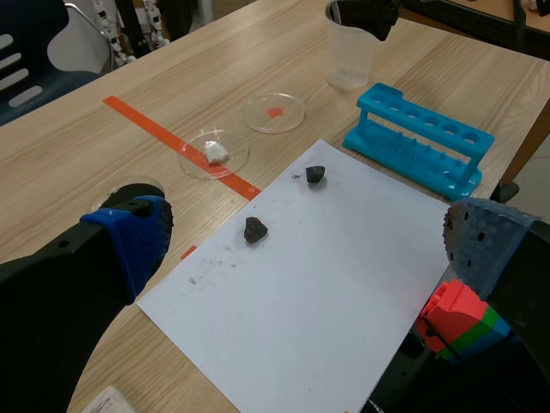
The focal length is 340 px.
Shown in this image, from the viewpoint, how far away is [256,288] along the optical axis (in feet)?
1.080

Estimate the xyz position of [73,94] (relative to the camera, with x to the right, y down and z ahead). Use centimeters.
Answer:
(-33.0, -19.1, 53.9)

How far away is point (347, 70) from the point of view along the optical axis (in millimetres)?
506

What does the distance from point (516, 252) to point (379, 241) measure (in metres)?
0.283

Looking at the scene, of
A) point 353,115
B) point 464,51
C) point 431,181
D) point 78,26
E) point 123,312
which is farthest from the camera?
point 78,26

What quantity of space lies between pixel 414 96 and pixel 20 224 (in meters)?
0.560

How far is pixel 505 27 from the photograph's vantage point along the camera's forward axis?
27.43 inches

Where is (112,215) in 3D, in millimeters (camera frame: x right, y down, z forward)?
(-44, 1, 89)

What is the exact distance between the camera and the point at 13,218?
387 millimetres

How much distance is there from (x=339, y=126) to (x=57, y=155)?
0.389 meters

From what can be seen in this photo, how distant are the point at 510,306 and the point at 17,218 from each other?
0.470 m

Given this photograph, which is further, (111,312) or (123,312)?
(123,312)

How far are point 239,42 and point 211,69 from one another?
103 mm

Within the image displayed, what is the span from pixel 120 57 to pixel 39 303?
197.4 centimetres

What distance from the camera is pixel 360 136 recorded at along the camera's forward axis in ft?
1.453

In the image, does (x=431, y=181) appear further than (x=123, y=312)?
Yes

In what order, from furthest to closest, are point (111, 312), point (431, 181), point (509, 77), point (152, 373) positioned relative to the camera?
point (509, 77) > point (431, 181) > point (152, 373) > point (111, 312)

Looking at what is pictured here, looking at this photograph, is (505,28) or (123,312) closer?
(123,312)

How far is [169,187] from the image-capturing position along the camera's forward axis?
413 millimetres

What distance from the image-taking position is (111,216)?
88 mm

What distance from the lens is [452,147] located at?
1.163 ft

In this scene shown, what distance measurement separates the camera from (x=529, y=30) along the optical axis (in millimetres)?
681

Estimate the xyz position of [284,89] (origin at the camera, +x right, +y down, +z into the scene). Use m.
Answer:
(0.011, -0.195, 0.536)
